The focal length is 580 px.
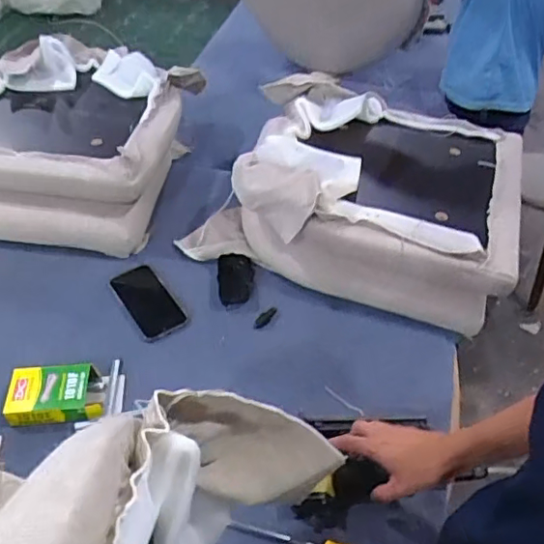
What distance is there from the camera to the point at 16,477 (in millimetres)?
759

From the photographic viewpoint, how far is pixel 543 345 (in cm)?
179.7

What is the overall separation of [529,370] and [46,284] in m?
1.404

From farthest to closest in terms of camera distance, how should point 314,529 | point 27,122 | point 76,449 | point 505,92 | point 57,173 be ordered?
point 505,92
point 27,122
point 57,173
point 314,529
point 76,449

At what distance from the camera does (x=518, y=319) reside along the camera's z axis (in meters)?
1.855

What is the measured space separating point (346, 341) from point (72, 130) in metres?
0.696

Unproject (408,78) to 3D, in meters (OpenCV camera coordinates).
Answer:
(0.361, -0.512, 1.531)

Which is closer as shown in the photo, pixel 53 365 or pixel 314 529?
pixel 314 529

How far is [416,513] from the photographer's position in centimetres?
73.6

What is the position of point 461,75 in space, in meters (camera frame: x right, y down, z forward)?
(0.430, -0.445, 1.311)

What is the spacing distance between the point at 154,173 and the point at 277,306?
33.0 centimetres

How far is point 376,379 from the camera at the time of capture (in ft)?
2.853

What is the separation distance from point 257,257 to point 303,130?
251 millimetres

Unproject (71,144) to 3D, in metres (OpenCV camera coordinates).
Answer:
(-0.403, -0.257, 1.162)

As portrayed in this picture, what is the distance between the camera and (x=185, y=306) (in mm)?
956

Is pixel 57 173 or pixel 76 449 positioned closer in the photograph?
pixel 76 449

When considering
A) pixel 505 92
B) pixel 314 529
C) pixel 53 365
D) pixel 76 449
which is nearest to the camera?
pixel 76 449

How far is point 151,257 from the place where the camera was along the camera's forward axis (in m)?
1.027

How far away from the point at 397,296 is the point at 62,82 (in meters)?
0.852

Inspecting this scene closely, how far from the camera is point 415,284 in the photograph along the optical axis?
2.951ft

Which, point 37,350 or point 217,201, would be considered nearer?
point 37,350

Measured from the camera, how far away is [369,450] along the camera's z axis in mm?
683

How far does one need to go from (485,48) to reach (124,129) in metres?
0.801
